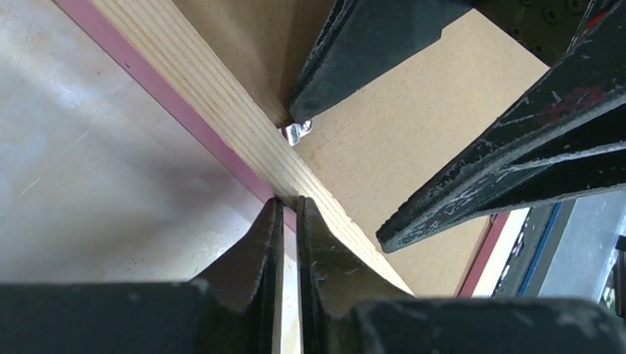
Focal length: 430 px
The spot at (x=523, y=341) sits 3 cm from the camera.
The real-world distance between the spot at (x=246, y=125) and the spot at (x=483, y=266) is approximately 26 cm.
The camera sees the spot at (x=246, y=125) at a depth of 13 cm.
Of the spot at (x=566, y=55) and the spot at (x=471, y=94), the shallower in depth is the spot at (x=566, y=55).
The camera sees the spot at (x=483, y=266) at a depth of 32 cm.
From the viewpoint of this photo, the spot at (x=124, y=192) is 12 cm away.
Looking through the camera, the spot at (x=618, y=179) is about 12 cm away.
